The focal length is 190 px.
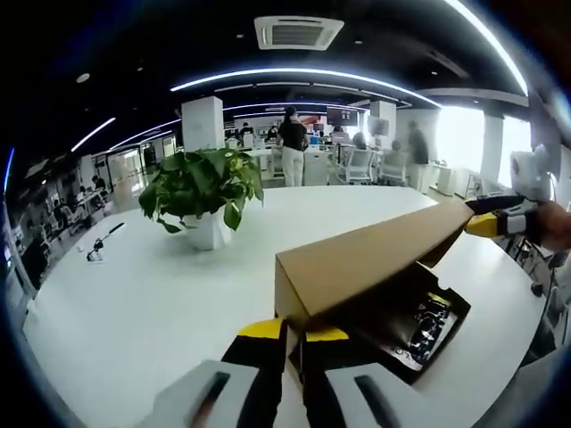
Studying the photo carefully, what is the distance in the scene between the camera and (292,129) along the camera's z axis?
7.784 feet

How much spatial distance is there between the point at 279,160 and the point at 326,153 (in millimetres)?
790

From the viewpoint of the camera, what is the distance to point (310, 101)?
5.02 m

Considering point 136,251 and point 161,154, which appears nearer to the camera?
point 136,251

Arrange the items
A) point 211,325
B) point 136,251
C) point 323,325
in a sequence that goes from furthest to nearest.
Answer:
point 136,251 → point 211,325 → point 323,325

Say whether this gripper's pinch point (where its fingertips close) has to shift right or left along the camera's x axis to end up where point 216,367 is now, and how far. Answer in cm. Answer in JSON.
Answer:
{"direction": "left", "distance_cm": 2.7}

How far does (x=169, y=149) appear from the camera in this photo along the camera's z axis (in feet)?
14.27

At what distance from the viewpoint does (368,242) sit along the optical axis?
0.12m

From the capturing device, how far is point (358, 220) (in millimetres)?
667

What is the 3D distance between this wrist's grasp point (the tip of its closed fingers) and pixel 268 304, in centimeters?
25.5

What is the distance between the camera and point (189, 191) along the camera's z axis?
376mm

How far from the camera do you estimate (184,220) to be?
426 mm

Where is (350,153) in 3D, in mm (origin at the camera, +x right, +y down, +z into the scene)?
(802, -1118, 2447)

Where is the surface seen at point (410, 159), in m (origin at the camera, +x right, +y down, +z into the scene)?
(2.003, -1.248, 2.601)

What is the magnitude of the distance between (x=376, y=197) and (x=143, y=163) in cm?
654.9

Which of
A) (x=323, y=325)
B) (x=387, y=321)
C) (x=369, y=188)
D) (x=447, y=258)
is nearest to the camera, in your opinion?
(x=323, y=325)

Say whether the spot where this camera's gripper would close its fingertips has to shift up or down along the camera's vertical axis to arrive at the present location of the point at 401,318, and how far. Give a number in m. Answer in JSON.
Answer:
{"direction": "down", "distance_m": 0.085}

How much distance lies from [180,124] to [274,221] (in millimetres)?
5748

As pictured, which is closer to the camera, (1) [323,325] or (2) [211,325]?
(1) [323,325]

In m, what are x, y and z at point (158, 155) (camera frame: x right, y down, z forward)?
(-4.183, -2.348, 4.314)

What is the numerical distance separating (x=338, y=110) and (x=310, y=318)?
342.4cm

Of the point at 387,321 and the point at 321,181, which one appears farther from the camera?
the point at 321,181

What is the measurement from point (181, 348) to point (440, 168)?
15.808 ft

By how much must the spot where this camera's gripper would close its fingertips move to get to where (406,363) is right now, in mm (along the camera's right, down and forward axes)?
(148, 120, 42)

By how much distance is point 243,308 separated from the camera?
34.5 centimetres

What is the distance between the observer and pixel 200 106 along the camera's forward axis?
12.649 feet

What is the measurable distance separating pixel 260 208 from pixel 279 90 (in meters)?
5.40
